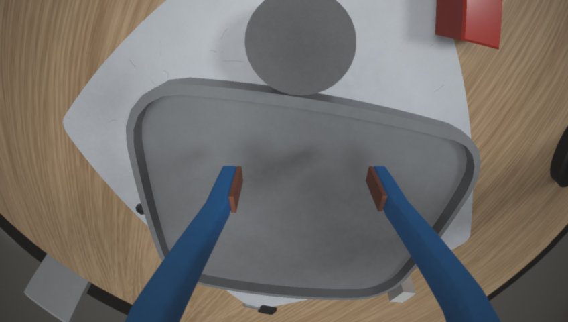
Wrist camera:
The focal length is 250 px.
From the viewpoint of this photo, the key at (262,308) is 30 centimetres away.
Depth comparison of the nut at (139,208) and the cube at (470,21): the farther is the nut.
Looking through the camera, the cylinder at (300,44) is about 10 centimetres away.
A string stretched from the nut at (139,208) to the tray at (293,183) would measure 15 centimetres.
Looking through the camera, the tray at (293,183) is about 18 centimetres away.
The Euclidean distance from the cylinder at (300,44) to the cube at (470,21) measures 9 centimetres.
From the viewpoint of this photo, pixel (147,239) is 23 centimetres away.
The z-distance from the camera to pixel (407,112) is 14 centimetres.
